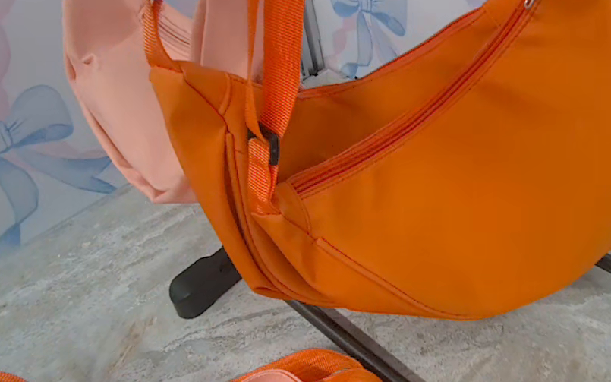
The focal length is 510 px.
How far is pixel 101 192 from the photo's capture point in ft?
2.327

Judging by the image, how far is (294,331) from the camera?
1.403 feet

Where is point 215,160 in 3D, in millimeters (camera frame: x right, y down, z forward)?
(-46, -15, 302)

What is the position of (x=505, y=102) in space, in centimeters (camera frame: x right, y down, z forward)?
(12.4, -5.1, 29.9)

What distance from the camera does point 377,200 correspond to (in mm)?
326

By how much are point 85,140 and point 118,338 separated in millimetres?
279

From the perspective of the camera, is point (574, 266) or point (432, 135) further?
point (574, 266)

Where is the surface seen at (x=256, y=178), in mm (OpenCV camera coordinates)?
(-24, -6, 301)

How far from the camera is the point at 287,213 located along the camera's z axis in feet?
1.019

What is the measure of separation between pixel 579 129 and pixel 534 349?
0.540ft

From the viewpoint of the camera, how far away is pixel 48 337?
0.491 metres

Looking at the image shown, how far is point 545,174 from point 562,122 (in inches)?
1.33

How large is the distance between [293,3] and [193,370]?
28.5cm

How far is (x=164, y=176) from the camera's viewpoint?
41.4 cm

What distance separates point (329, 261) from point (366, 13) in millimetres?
422

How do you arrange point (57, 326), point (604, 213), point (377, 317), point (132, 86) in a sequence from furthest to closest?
point (57, 326) → point (132, 86) → point (377, 317) → point (604, 213)

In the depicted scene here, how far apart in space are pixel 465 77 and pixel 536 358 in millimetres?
204

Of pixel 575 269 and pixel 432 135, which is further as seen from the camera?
pixel 575 269

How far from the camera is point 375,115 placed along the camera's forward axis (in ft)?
1.171

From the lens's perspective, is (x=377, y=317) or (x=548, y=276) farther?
(x=377, y=317)

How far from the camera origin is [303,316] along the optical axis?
1.398 ft

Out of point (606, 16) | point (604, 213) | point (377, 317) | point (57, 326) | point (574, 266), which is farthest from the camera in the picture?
point (57, 326)

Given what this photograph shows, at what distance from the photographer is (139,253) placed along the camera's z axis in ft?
1.790
